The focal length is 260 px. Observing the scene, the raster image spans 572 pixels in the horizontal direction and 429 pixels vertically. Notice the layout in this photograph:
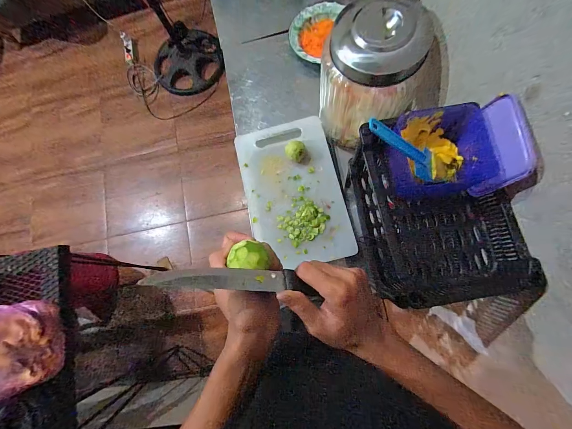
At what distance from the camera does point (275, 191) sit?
27.81 inches

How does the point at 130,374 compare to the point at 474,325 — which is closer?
the point at 474,325

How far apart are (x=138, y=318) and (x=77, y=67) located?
1888mm

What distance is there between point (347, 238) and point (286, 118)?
0.402 m

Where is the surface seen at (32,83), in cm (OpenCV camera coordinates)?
(-184.6, -95.0, 190.5)

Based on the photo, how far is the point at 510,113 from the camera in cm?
36.1

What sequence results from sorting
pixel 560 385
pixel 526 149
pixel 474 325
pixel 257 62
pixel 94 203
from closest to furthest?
pixel 526 149, pixel 560 385, pixel 474 325, pixel 257 62, pixel 94 203

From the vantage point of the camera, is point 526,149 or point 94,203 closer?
point 526,149

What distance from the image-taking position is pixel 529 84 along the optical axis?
338mm

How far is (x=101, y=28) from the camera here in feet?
5.926

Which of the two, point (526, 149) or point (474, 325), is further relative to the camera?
point (474, 325)

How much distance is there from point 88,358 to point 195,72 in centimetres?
181.1

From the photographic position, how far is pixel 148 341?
5.040ft

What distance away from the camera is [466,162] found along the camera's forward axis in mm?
434

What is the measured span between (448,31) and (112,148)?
190.6cm

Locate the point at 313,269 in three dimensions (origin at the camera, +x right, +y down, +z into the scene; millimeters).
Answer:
(30, 60, 287)

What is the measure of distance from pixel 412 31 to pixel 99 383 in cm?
196.7

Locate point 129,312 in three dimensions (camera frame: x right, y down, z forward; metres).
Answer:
(-0.916, 0.570, 1.529)

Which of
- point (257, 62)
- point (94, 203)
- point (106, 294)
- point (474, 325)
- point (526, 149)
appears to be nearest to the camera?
point (526, 149)

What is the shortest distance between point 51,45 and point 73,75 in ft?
0.651

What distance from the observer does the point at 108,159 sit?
67.15 inches

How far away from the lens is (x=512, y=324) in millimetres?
469

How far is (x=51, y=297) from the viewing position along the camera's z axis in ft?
2.431
